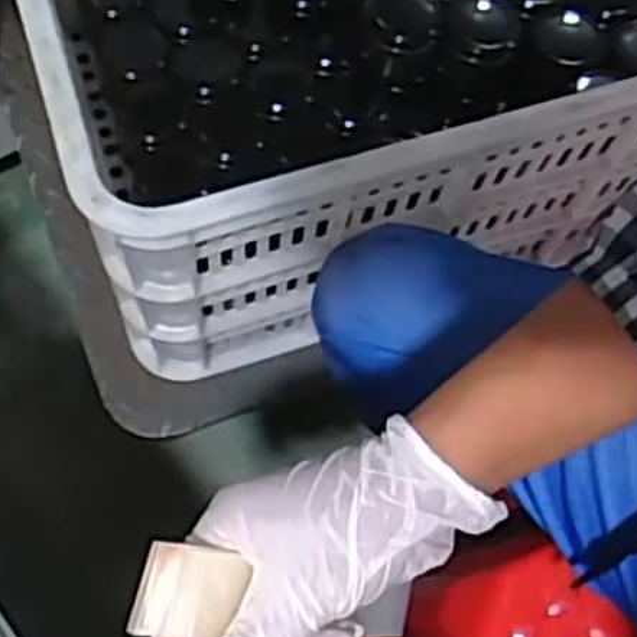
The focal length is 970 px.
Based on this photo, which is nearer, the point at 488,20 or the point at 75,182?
the point at 75,182

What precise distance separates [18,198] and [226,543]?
2.864ft

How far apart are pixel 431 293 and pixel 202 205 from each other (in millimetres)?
144

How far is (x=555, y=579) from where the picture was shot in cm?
57.5

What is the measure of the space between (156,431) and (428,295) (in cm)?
35.2

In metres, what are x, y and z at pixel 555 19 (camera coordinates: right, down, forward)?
(0.215, -0.272, 0.855)

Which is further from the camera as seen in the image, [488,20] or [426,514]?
[488,20]

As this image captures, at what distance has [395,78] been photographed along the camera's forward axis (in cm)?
88.7

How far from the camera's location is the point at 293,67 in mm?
903

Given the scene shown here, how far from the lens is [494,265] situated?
0.58m

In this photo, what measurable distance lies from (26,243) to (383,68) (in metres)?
0.49

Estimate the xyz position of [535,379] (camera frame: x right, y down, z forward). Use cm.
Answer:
(8.0, 2.1, 36.3)

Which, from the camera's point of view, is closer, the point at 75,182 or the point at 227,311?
the point at 75,182

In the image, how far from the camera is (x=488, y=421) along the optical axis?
0.36 metres

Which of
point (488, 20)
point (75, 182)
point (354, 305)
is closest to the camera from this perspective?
point (75, 182)

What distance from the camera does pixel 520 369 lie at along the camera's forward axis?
36.2 cm

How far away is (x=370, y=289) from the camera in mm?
594

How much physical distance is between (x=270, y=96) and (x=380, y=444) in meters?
0.59

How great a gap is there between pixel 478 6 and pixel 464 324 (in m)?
0.43

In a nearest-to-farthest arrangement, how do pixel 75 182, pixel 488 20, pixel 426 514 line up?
pixel 426 514 → pixel 75 182 → pixel 488 20

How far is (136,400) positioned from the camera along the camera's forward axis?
2.735 feet

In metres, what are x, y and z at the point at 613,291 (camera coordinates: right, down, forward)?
(0.111, -0.011, 0.366)

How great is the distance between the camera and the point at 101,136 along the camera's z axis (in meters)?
0.91
